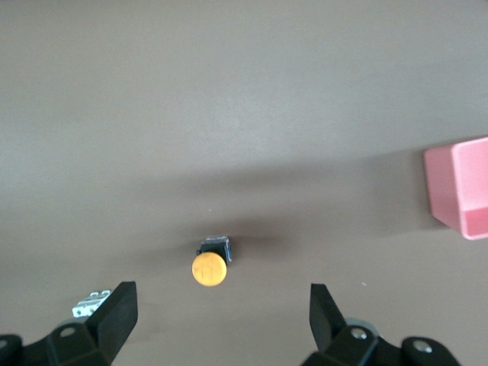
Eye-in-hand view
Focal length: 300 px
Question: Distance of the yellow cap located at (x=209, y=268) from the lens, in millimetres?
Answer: 331 millimetres or so.

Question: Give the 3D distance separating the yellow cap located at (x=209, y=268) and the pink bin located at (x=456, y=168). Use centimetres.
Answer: Just about 29.5 centimetres.

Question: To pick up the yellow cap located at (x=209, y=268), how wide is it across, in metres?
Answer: I'd put it at 0.038 metres.

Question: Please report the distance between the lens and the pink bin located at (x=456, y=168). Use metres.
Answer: 0.321 metres, roughly.

